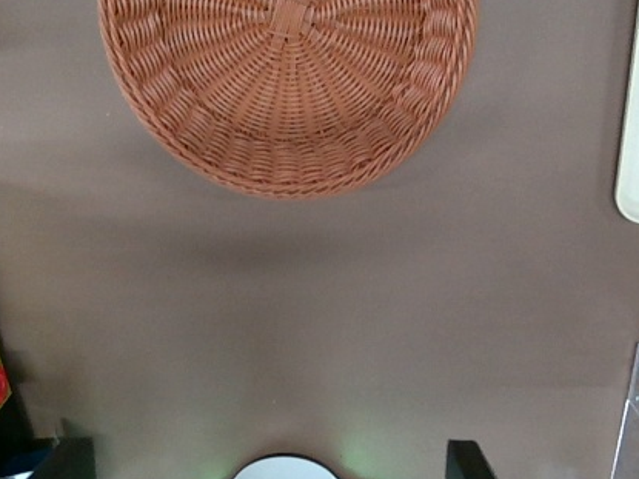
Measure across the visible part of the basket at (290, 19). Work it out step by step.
Physical span ~ 29.0 cm
Edge pixels: (103, 39), (473, 39)
Span in the image = 473 - 103 = 370 px
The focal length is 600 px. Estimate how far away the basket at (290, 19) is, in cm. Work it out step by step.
Distance from the camera = focal length * physical span / span in the image = 600 * 29.0 / 370 = 47.0 cm
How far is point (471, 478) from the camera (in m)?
0.13
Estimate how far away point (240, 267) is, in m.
0.62
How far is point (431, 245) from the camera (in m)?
0.60
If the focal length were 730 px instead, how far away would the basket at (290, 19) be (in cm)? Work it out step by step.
Distance from the camera = focal length * physical span / span in the image = 730 * 29.0 / 370 = 57.2 cm
